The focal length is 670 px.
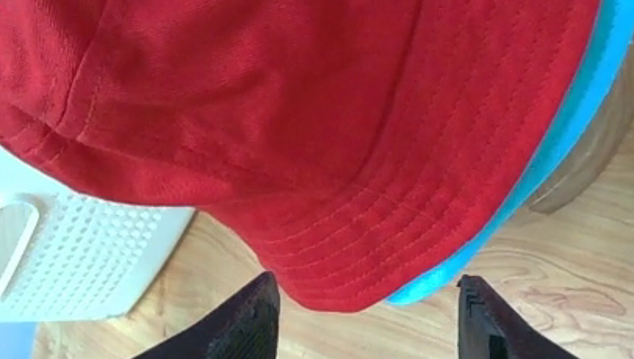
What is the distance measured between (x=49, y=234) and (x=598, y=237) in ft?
1.340

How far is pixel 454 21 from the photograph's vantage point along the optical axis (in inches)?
7.30

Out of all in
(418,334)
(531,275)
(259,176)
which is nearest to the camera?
(259,176)

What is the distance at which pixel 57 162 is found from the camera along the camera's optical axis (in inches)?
8.29

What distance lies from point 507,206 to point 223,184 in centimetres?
9.2

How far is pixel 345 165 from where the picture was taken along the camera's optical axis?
20.0cm

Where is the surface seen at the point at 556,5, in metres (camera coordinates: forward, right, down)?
(0.179, 0.066, -0.048)

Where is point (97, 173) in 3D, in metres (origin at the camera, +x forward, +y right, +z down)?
(0.212, -0.065, -0.002)

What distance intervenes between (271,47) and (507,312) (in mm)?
94

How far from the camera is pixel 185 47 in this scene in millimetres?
173

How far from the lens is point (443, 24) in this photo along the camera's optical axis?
186mm

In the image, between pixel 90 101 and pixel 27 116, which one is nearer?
pixel 90 101

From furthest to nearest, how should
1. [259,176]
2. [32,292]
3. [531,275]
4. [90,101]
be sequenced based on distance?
[32,292] → [531,275] → [259,176] → [90,101]

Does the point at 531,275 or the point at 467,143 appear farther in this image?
the point at 531,275

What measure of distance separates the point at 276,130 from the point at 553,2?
0.084 meters

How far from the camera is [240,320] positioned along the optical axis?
114 mm

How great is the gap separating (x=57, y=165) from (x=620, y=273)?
0.233 m

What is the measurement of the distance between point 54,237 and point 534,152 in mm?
436

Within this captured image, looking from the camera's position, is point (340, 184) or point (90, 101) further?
point (340, 184)

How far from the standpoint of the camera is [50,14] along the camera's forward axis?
169mm

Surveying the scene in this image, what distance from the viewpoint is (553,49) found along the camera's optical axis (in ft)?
0.599

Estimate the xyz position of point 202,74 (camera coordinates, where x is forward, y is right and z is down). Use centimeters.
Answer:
(17.6, -2.8, -2.6)

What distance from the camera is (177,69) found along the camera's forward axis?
17.5cm
